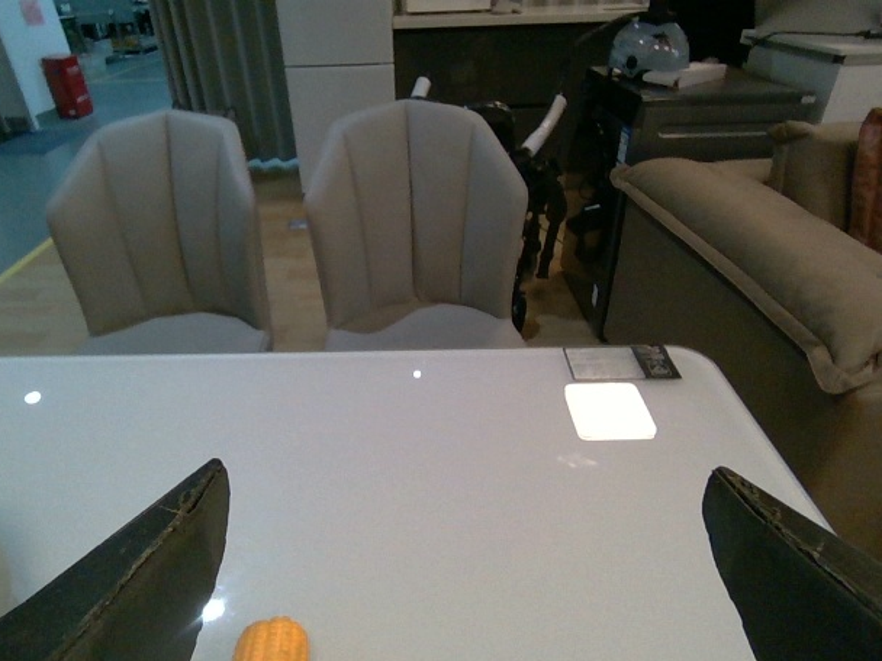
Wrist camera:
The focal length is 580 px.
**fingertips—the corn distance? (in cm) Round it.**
Approx. 34 cm

